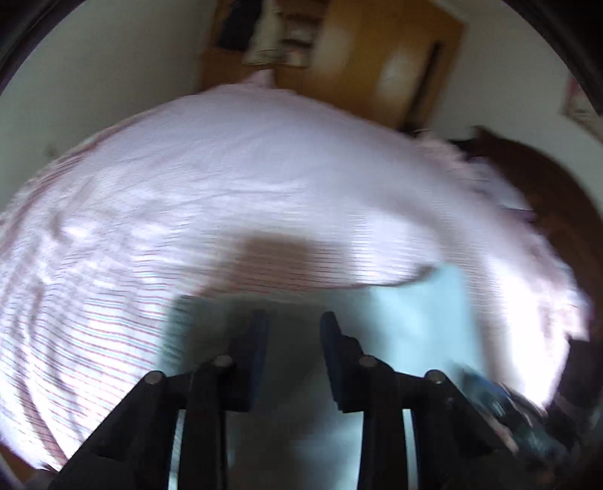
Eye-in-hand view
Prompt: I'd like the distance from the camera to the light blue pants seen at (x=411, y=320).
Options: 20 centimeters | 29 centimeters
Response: 20 centimeters

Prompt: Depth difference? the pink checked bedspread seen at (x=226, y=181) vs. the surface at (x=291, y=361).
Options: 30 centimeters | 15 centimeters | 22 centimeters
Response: 15 centimeters

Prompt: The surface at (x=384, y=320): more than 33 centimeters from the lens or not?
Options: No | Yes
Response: No

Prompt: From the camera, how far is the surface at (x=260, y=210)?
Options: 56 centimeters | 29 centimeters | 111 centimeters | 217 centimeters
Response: 29 centimeters

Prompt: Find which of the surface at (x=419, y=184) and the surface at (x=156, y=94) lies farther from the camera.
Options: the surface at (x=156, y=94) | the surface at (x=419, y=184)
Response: the surface at (x=156, y=94)

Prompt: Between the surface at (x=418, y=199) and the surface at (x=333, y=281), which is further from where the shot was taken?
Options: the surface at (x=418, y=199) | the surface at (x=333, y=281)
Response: the surface at (x=418, y=199)

